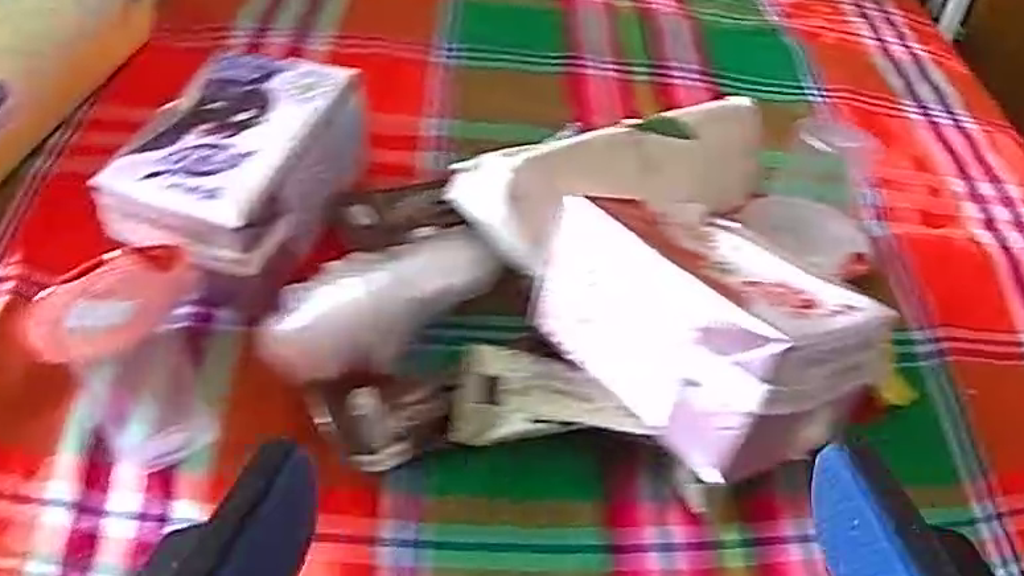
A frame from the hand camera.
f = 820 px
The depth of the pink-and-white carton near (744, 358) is 0.158 m.
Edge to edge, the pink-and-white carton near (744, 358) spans 0.081 m.
